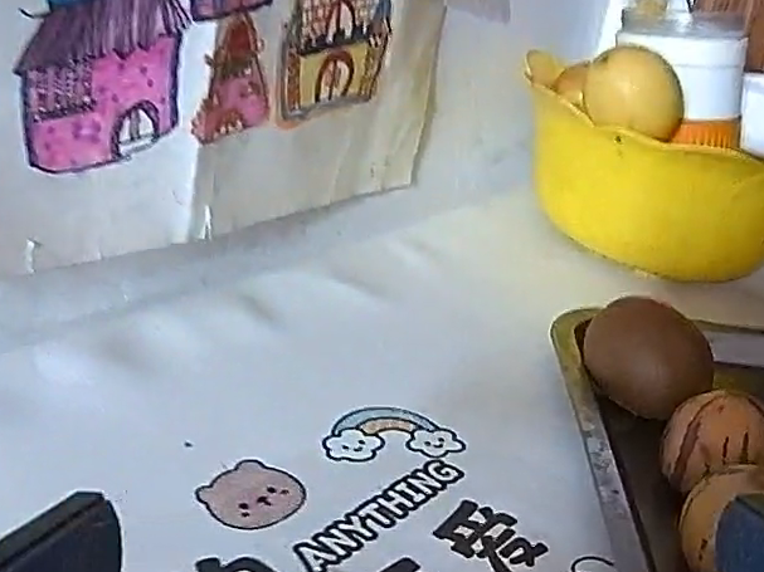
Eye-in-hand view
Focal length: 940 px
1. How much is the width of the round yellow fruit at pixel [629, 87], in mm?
54 mm
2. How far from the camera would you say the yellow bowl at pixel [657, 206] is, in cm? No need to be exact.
52 cm
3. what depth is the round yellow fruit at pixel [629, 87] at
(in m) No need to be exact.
0.49 m
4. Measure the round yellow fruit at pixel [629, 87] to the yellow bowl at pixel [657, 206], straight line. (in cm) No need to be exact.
7 cm
